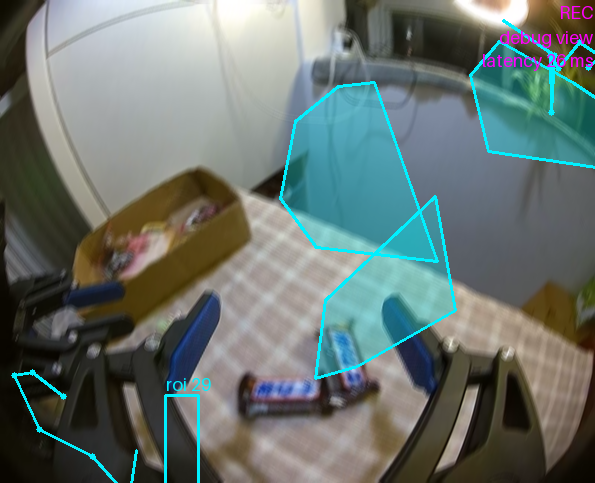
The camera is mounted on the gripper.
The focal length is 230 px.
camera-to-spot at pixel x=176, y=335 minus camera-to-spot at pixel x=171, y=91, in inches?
Close to -9.8 in.

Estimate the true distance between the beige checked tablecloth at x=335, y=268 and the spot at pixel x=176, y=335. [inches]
Somewhere around 8.0 in.

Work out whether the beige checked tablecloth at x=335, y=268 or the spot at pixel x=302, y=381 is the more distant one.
It's the beige checked tablecloth at x=335, y=268.

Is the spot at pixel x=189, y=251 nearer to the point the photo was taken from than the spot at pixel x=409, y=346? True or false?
False.

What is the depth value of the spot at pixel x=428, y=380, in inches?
The camera is 2.3 in from the spot at pixel x=428, y=380.

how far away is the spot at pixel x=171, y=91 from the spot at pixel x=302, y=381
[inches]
Close to 19.4 in.

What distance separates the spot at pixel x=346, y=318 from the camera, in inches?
Somewhere near 8.4 in.

